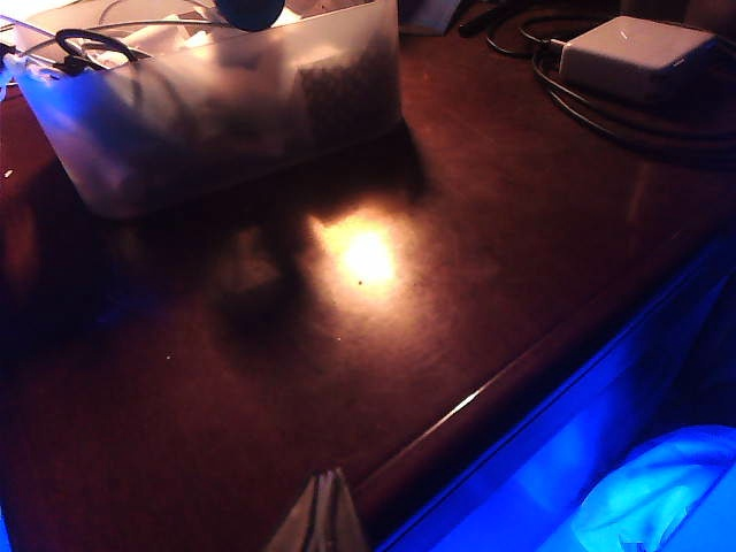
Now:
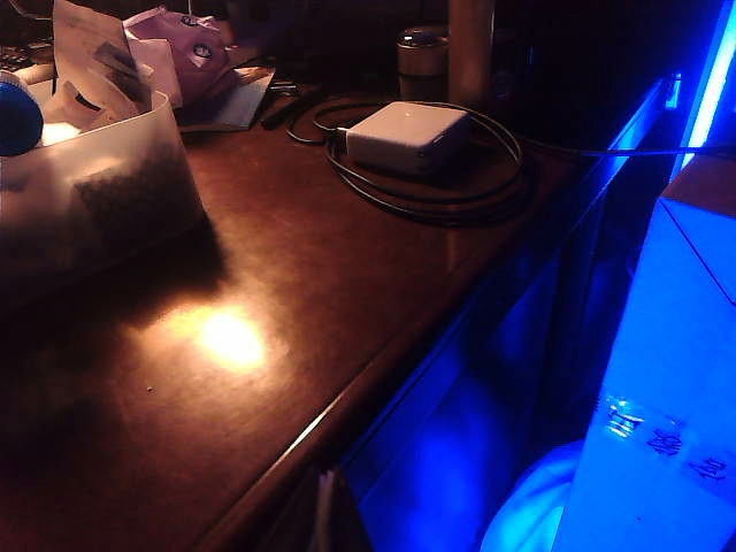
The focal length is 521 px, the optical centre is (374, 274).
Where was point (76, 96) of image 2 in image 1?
out of view
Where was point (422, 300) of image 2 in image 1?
[651, 243]
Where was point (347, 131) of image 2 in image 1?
[565, 45]
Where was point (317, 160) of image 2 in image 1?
[521, 74]
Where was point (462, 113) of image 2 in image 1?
[708, 36]
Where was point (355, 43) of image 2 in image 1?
out of view
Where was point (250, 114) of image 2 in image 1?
[446, 18]
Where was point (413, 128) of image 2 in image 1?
[646, 47]
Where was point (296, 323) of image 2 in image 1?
[504, 245]
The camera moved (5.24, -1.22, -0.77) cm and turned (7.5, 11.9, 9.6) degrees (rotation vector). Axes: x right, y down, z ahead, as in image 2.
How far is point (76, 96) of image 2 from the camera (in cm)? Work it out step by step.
Match in image 1: out of view, so can't triangulate
Depth ≈ 37.8 cm
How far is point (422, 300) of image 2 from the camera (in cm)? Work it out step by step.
Match in image 1: (651, 243)
Lens distortion: small
Corrected for the turn = (651, 243) rotated by (-7.5, -11.9, -9.6) degrees = (521, 278)
Disparity in x = 521 - 422 = 99 px
Pixels from centre = 521 - 374 = 147 px
Depth = (focal length · move right - pixels from centre · move ahead) / disparity = (521 · 5.24 - 147 · (-0.77)) / 99 = (2730.04 - (-113.19)) / 99 = 2843.23 / 99 = 28.7 cm
